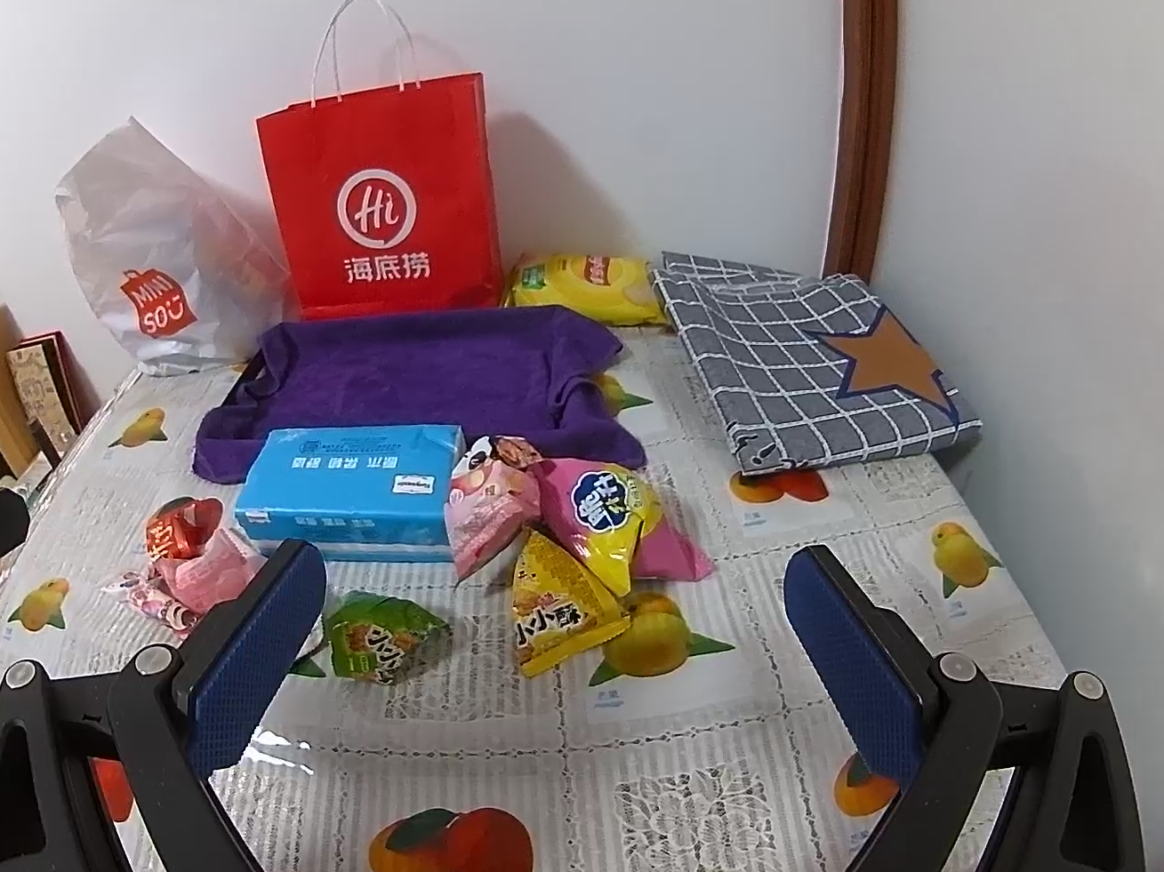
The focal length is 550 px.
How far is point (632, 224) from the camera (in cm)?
66.5
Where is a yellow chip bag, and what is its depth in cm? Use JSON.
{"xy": [605, 288], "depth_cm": 60.2}
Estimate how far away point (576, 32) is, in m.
0.529
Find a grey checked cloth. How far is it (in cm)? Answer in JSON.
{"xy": [748, 324], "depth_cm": 56.3}
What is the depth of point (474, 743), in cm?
24.9
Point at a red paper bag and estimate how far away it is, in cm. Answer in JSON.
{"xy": [382, 188], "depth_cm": 49.8}
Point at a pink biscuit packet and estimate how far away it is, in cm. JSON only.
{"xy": [491, 505], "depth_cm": 29.1}
